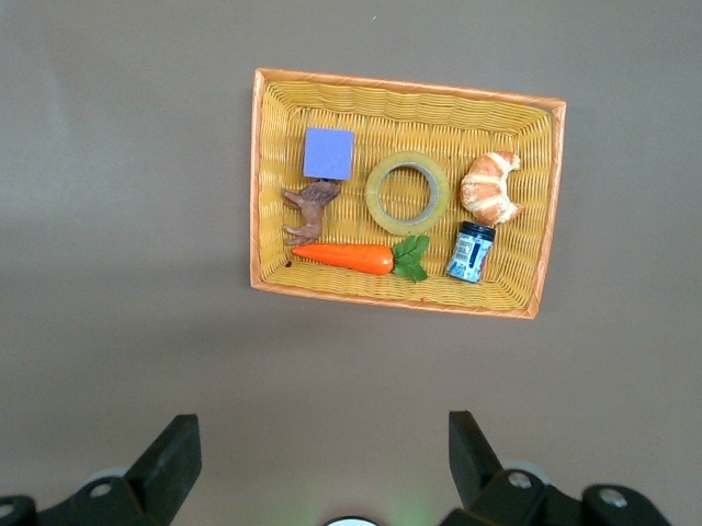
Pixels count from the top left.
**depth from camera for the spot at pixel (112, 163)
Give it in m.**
~0.609 m

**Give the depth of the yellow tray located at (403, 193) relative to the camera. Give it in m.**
~0.608 m

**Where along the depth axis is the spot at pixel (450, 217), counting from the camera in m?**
~0.610 m

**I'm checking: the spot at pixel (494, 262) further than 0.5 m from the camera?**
Yes

